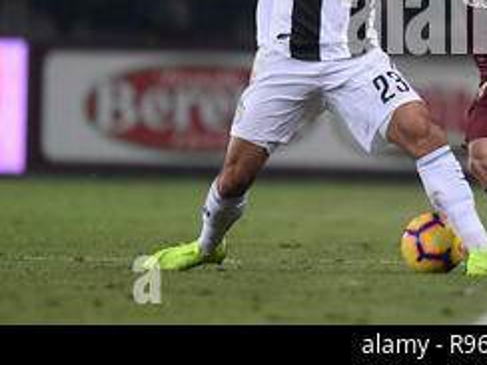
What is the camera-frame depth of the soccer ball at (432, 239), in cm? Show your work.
Edges: (399, 246), (464, 246)
Real size across the line of sight ≈ 25.5 cm
Size in pixels = 464 - 399 = 65 px
Focal length ≈ 3420 px
Distance from the camera = focal length · real size / size in pixels = 3420 · 25.5 / 65 = 1341.7 cm
